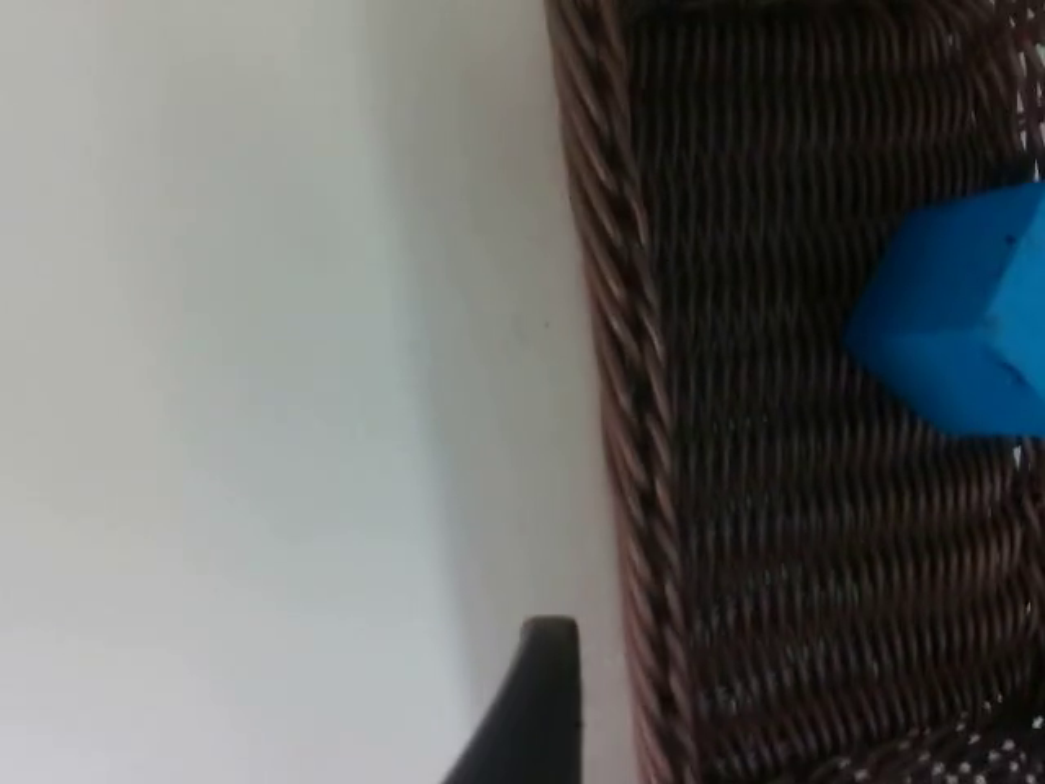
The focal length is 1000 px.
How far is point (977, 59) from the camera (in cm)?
31.2
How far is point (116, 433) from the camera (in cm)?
25.1
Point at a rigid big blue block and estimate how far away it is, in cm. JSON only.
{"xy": [949, 319], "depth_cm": 25.9}
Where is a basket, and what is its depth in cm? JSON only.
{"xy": [833, 562], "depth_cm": 30.5}
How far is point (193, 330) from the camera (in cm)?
25.6
